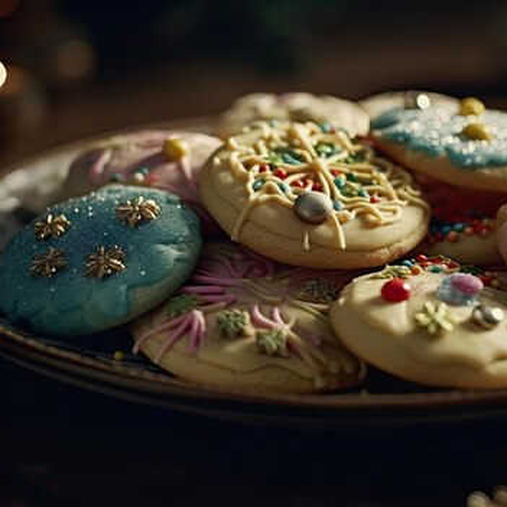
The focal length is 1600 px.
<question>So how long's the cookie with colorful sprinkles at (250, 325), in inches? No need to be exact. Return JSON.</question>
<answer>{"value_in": 3}</answer>
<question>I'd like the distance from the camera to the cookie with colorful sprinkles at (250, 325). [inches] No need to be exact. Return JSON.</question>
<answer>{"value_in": 19}</answer>
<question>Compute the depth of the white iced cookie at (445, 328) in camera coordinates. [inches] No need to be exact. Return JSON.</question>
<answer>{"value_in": 18}</answer>
